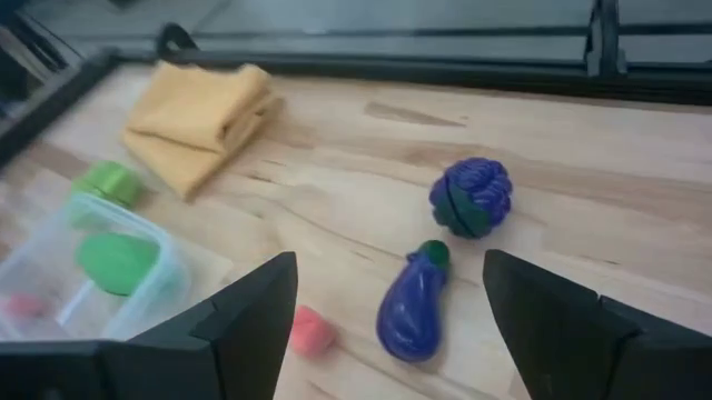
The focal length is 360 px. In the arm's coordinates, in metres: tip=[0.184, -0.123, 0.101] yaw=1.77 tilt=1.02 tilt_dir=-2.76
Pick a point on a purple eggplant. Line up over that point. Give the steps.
Purple eggplant: pixel (412, 307)
Where the gripper would land: (433, 351)
Gap right in the picture ~ -0.008 m
Gap up in the picture ~ 0.021 m
Picture right, in the arm's axes = (cos(yaw), sin(yaw)) = (cos(1.77), sin(1.77)) = (-0.198, 0.980)
Picture up, in the arm's axes = (-sin(yaw), cos(yaw)) = (-0.980, -0.198)
Move = gap right * picture right + gap up * picture up = -0.008 * (-0.198, 0.980) + 0.021 * (-0.980, -0.198) = (-0.019, -0.012) m
Goal = tip + move = (0.184, -0.123) + (-0.019, -0.012) = (0.165, -0.135) m
Distance to move = sqrt((-0.019)**2 + (-0.012)**2) = 0.022 m
Lined up before moving (within 0.02 m)? 0.022 >= 0.02, so no
